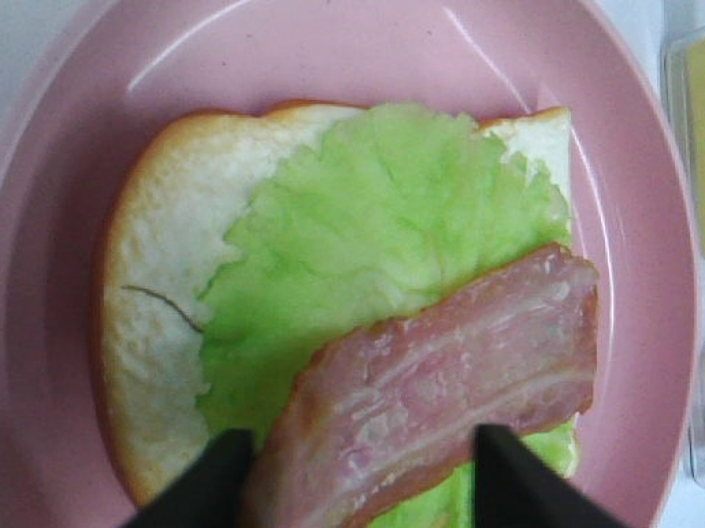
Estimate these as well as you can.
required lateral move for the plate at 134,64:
left
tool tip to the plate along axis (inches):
1.8
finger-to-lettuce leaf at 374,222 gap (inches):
2.4
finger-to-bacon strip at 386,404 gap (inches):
1.1
